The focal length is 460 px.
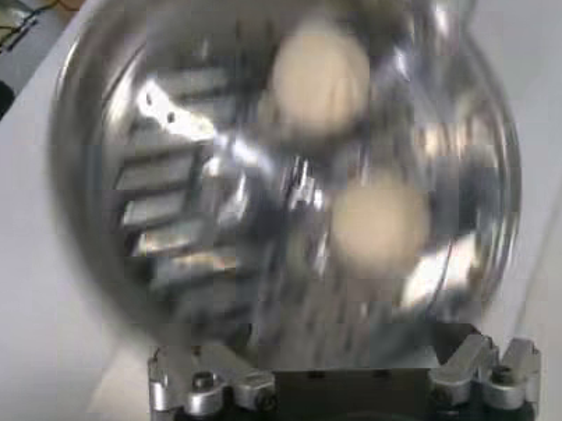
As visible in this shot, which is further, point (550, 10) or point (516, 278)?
point (550, 10)

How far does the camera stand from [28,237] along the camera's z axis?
453 millimetres

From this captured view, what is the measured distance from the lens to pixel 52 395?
431 millimetres

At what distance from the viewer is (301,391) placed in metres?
0.151

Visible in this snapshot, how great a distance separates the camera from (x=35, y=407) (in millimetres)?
427

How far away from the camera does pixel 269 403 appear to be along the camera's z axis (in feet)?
0.472

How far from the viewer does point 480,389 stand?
0.145 m

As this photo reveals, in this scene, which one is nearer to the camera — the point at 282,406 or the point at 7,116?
the point at 282,406

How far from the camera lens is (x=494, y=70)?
57.8 centimetres

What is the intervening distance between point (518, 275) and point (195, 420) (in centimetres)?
50.5

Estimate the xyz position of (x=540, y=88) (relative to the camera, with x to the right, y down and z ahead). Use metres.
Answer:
(0.347, -0.164, 0.587)

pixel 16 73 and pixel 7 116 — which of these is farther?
pixel 16 73

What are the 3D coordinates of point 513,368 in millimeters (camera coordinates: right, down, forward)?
(80, 54, 148)

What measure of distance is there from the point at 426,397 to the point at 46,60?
1.592 feet

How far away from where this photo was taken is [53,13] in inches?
41.99

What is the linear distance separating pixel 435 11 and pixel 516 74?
33.7 centimetres

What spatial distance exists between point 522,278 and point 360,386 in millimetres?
471
